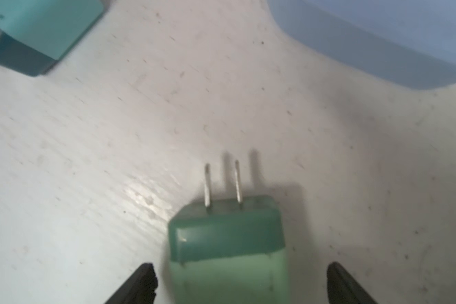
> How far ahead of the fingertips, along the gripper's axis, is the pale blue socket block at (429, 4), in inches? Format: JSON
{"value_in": 0.9}
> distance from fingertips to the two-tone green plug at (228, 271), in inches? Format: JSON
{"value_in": 0.6}
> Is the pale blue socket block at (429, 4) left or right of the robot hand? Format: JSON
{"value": "right"}
